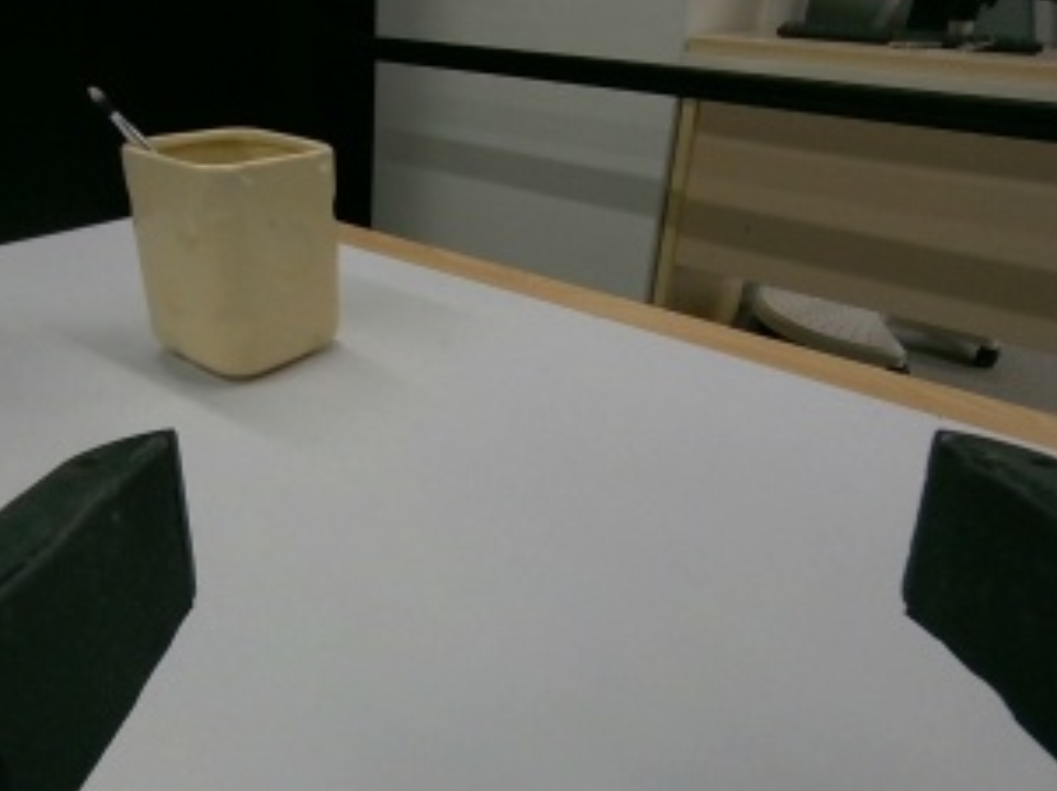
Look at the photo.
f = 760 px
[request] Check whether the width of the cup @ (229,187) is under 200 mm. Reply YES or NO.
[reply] YES
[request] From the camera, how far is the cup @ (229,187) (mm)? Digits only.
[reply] 338
